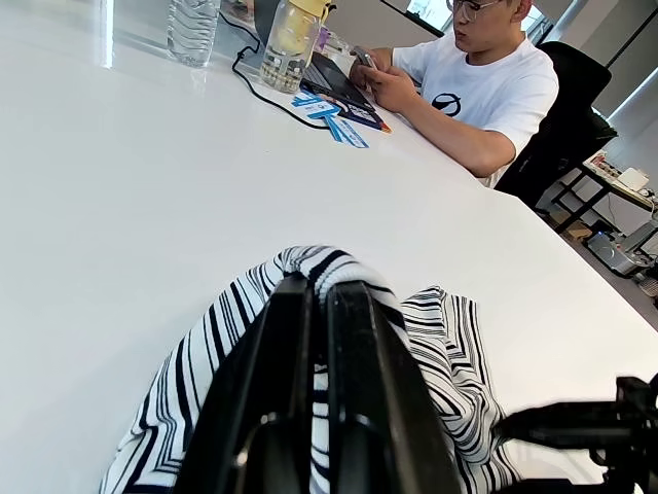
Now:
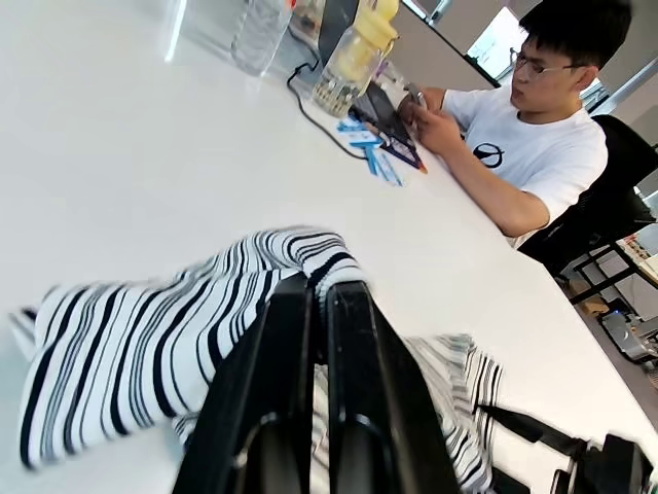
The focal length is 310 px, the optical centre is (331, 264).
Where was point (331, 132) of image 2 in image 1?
[287, 108]
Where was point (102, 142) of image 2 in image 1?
[64, 156]
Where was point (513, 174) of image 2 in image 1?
[473, 116]
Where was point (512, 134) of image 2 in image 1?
[465, 78]
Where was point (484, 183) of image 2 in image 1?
[447, 131]
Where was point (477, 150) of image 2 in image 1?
[435, 102]
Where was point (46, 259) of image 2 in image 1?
[41, 270]
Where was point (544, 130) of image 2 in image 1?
[494, 68]
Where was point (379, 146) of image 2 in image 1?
[338, 114]
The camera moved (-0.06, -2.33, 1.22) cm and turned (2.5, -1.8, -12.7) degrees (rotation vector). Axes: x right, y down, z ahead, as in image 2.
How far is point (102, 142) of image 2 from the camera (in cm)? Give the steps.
Match in image 1: (64, 156)
Lens distortion: small
With the camera's turn undone = (64, 156) rotated by (-2.5, 1.8, 12.7) degrees = (112, 121)
Parallax in y = 121 - 142 = -21 px
Pixels from centre = 121 - 264 = -143 px
Depth = (focal length * move down - pixels from centre * move ahead) / parallax = (310 * (-2.33) - (-143) * 1.22) / (-21) = (-722.3 - (-174.46)) / (-21) = -547.84 / (-21) = 26.1 cm
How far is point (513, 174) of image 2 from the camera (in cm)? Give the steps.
Match in image 1: (473, 116)
Lens distortion: small
With the camera's turn undone = (473, 116) rotated by (-2.5, 1.8, 12.7) degrees = (510, 165)
Parallax in y = 165 - 174 = -9 px, too small to triangulate
Estimated depth: about 85.3 cm
